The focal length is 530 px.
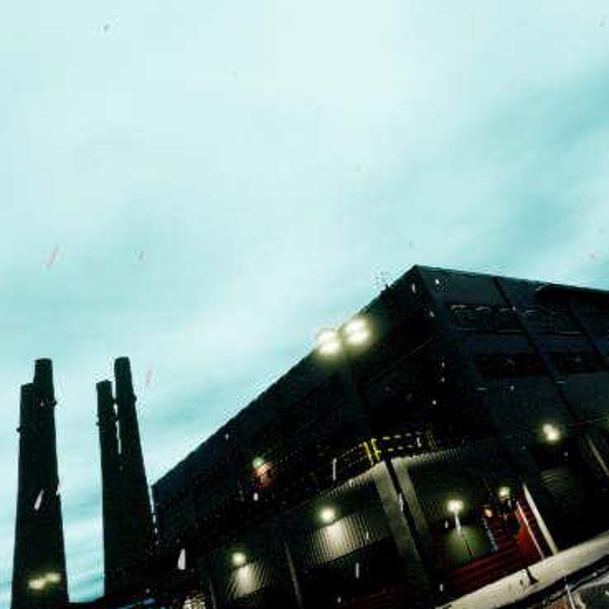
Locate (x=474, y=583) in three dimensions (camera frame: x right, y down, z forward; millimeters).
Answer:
(6259, 10136, 21564)

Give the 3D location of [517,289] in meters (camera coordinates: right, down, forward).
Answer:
(14.75, -1.18, 37.36)

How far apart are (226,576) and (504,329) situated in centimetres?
2122

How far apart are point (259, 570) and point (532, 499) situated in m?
13.6

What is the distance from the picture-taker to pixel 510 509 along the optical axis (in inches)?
670

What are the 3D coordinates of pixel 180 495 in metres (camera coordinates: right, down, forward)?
(-11.88, 17.88, 53.41)

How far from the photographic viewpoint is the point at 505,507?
17128 mm

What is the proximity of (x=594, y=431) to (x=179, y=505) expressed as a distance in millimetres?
37502

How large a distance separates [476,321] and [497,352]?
2114 millimetres

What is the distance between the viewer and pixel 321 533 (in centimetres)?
2502

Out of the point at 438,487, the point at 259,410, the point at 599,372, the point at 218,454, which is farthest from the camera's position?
the point at 218,454

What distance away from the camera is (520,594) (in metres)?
15.8

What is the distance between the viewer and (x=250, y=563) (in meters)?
29.3

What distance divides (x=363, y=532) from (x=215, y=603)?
43.7 feet

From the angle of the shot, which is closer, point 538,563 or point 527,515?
point 538,563

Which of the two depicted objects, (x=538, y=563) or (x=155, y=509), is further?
(x=155, y=509)

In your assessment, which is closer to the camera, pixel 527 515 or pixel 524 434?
pixel 527 515

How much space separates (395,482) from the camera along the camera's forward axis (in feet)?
67.4

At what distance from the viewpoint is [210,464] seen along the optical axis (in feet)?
161

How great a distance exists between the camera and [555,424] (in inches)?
1206

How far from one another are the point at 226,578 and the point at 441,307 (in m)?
18.7

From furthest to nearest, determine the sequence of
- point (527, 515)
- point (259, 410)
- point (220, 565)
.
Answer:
1. point (259, 410)
2. point (220, 565)
3. point (527, 515)

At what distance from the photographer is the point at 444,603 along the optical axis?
2006 centimetres
